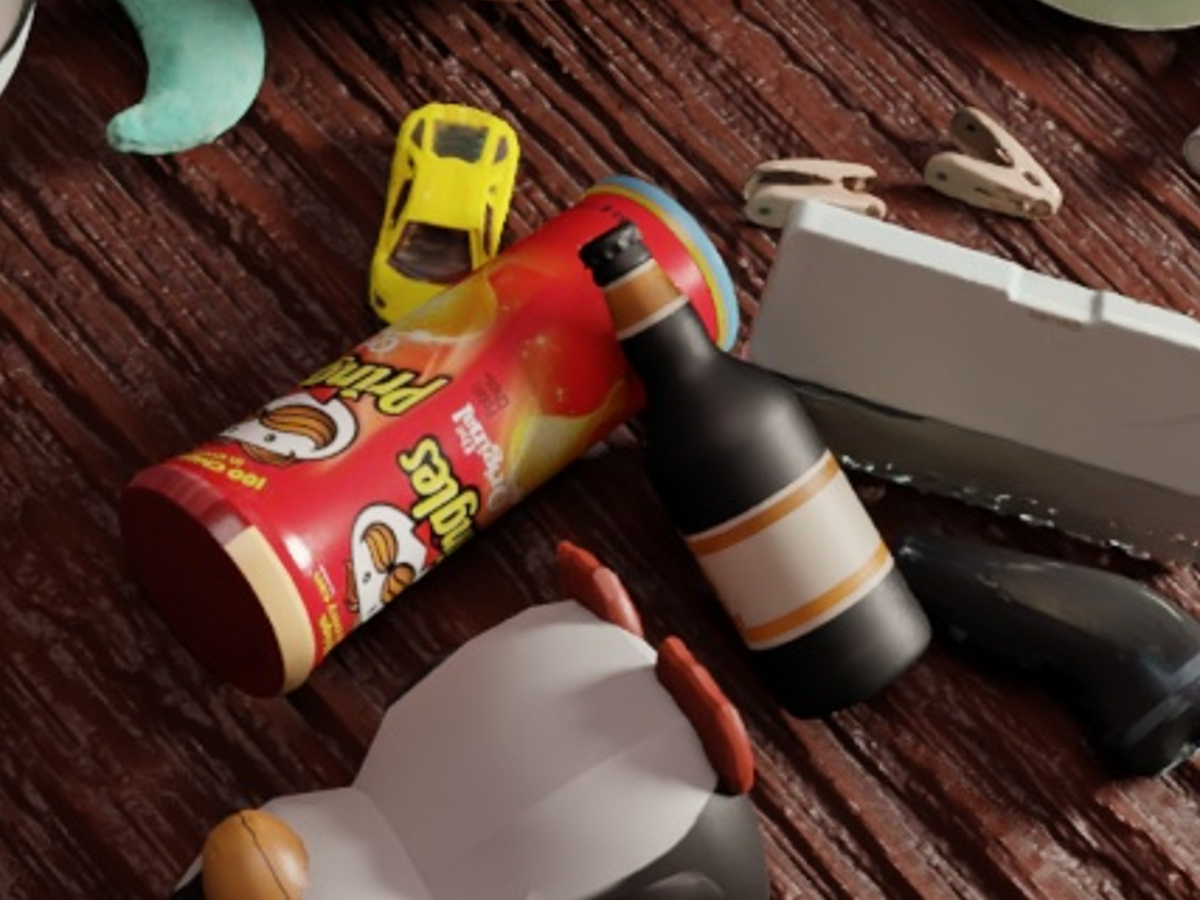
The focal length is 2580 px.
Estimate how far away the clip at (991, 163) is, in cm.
108.7
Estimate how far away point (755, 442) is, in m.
0.870
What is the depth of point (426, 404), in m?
0.861
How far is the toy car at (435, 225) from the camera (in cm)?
98.7
